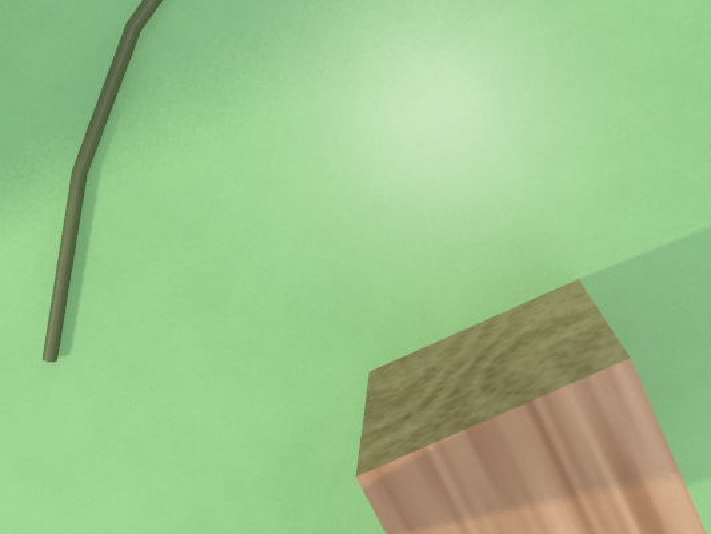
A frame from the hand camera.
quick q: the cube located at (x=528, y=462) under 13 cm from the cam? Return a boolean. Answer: false
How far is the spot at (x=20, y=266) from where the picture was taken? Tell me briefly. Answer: 23.1 cm or so.
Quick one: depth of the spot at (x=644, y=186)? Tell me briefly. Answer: Maybe 21.7 cm.
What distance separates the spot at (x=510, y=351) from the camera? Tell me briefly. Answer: It's about 20.0 cm away.
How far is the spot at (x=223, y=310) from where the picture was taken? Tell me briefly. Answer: 23.1 cm, roughly.
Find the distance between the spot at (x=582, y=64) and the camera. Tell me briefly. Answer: Maybe 21.1 cm.
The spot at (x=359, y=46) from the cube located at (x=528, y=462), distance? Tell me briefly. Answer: Approximately 10.0 cm.
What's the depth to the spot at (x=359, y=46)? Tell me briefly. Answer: Its depth is about 21.3 cm.
